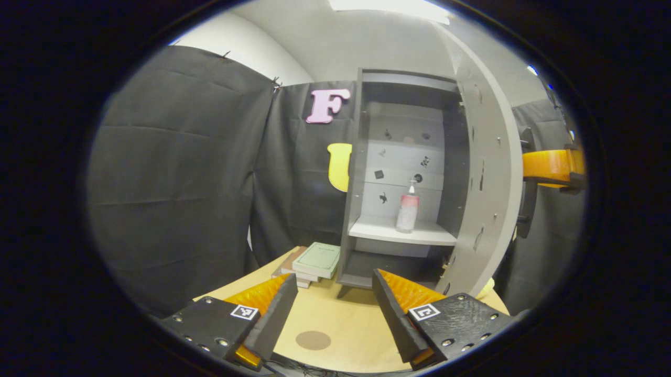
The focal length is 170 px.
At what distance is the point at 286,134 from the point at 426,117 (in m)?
0.90

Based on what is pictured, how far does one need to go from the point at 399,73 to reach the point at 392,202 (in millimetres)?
636

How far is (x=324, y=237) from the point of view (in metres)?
1.01

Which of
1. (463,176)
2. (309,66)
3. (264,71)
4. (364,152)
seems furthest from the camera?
(309,66)

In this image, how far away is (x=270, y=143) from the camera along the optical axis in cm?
106.9

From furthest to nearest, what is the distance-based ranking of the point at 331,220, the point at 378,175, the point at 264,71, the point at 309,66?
the point at 309,66 > the point at 264,71 > the point at 331,220 > the point at 378,175

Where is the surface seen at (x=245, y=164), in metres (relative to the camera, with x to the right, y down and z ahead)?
(-0.603, -0.207, 1.000)

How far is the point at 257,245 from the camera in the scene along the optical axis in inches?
42.04

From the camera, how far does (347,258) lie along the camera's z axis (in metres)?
0.60

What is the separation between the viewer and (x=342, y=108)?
1034mm

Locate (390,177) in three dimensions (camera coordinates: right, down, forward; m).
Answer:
(0.261, -0.071, 0.743)

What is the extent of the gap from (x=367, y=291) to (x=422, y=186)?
23.59 inches

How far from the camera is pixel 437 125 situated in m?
0.66

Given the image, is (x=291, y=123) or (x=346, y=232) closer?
(x=346, y=232)

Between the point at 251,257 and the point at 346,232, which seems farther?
the point at 251,257

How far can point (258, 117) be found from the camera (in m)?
1.06

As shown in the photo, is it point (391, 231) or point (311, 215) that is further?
point (311, 215)

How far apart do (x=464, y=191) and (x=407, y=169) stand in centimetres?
32.6

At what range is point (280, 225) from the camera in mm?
1060

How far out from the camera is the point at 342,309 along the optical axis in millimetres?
489

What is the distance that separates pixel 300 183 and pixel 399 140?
2.114ft

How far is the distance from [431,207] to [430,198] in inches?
2.00

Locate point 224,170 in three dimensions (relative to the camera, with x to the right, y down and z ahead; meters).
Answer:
(-0.685, -0.142, 0.870)
